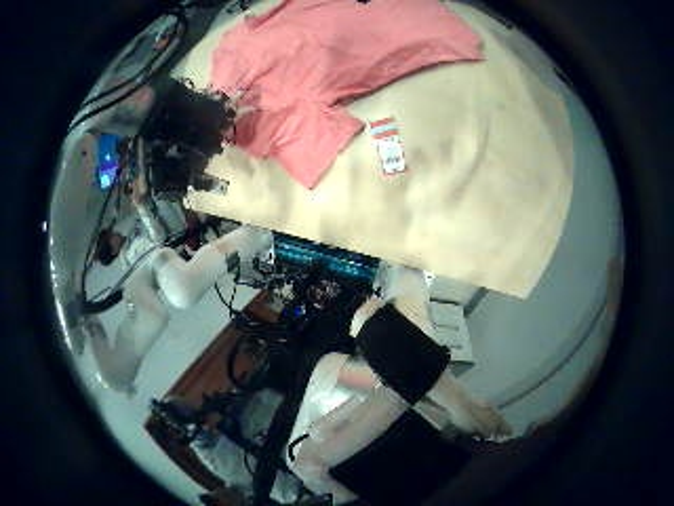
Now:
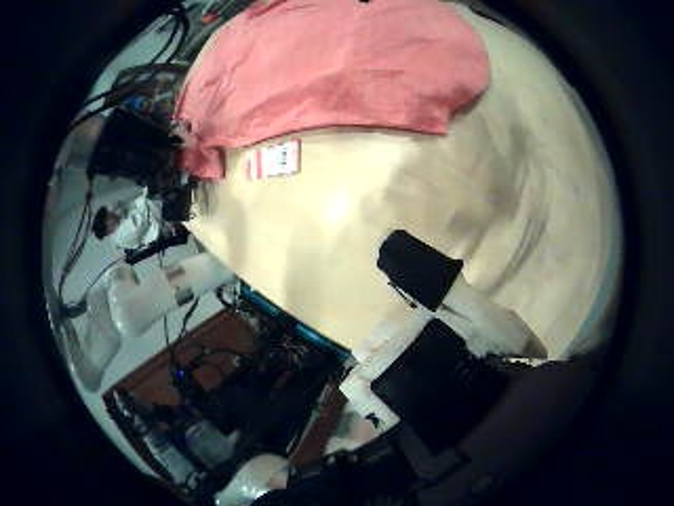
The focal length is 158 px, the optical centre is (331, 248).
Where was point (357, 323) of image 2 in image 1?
[376, 228]
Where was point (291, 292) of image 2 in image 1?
[325, 222]
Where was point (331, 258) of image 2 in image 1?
[350, 184]
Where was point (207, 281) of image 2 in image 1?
[250, 245]
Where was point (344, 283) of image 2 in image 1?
[361, 199]
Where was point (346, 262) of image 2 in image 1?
[360, 184]
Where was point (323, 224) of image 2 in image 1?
[340, 164]
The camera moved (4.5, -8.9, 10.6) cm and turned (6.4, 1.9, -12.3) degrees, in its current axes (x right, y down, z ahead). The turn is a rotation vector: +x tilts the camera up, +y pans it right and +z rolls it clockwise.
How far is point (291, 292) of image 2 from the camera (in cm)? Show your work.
In image 1: (325, 222)
Lens distortion: small
With the camera's turn undone = (325, 222) rotated by (-6.4, -1.9, 12.3) degrees = (324, 238)
Parallax in y = 238 - 292 = -54 px
Pixels from centre = 238 - 248 = -10 px
Depth = (focal length * move down - pixels from centre * move ahead) / parallax = (158 * (-8.9) - (-10) * 10.6) / (-54) = (-1406.2 - (-106)) / (-54) = -1300.2 / (-54) = 24.1 cm
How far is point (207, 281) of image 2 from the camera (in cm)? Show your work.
In image 1: (250, 245)
Lens distortion: too large to triangulate
Depth: about 30.1 cm
